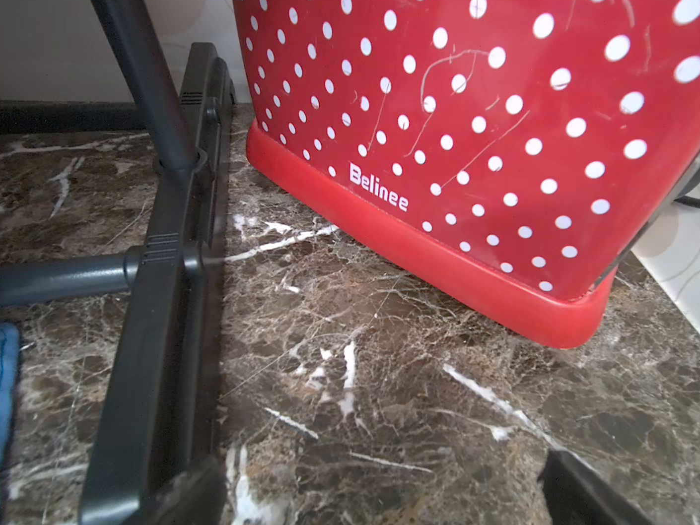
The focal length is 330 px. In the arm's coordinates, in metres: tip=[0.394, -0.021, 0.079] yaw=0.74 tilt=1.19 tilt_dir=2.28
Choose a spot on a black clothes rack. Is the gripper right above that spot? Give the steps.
Black clothes rack: at (138, 455)
Going straight down, the gripper lands at: (373, 514)
Gap right in the image ≈ -0.084 m
Gap up in the image ≈ 0.009 m
Image right, in the arm's axes = (cos(yaw), sin(yaw)) = (cos(0.74), sin(0.74)) = (0.738, 0.674)
Image up, in the arm's axes = (-sin(yaw), cos(yaw)) = (-0.674, 0.738)
Move = gap right · image right + gap up · image up = -0.084 · (0.738, 0.674) + 0.009 · (-0.674, 0.738) = (-0.068, -0.050) m
New position = tip + move = (0.394, -0.021) + (-0.068, -0.050) = (0.326, -0.071) m
Length of the move = √((-0.068)² + (-0.050)²) = 0.084 m
Lined up (within 0.02 m)? 0.084 ≥ 0.02, so no
